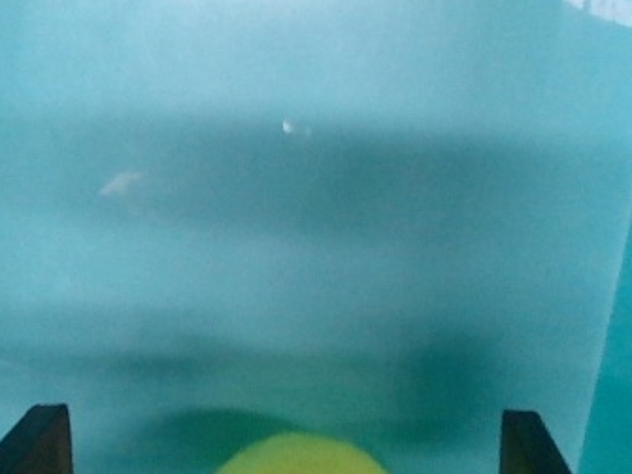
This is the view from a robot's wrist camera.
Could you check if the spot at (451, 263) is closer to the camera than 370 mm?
yep
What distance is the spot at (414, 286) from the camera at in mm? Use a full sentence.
The camera's distance to the spot at (414, 286) comes out to 228 mm.
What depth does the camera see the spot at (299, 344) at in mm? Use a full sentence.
Measured from the camera, the spot at (299, 344) is 229 mm away.
